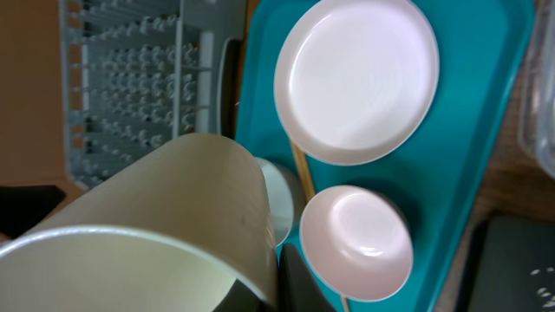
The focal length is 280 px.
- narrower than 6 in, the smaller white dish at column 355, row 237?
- yes
